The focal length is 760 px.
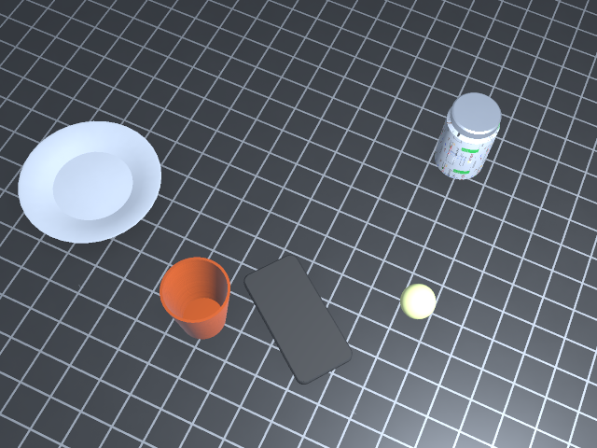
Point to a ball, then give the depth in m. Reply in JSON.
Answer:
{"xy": [418, 301], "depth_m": 0.888}

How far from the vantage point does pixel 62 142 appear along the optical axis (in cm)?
100.9

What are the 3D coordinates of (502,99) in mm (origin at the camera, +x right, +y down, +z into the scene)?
(289, -177, 1069)

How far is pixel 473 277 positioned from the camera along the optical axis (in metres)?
0.947

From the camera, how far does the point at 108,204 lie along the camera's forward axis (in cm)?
98.0

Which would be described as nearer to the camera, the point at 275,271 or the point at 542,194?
the point at 275,271

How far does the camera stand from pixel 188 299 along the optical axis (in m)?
0.915

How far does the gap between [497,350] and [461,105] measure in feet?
0.983

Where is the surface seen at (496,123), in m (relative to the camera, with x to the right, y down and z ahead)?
(0.240, -0.122, 0.914)

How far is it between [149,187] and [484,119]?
1.405ft

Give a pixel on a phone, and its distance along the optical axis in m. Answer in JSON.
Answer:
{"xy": [298, 319], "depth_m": 0.911}

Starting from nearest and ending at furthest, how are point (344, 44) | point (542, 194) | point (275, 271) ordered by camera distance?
point (275, 271) < point (542, 194) < point (344, 44)

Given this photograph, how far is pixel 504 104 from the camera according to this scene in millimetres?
1065

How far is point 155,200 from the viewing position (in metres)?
0.968

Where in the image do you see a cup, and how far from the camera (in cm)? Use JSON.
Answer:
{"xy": [197, 296], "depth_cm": 92.0}

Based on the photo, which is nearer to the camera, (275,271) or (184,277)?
(184,277)

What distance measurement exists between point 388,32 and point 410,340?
1.546 ft

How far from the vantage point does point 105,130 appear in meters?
1.017

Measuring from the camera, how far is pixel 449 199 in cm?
99.6

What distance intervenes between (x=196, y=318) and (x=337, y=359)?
17.5 centimetres

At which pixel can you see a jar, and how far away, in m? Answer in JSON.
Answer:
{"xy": [467, 135], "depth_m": 0.917}
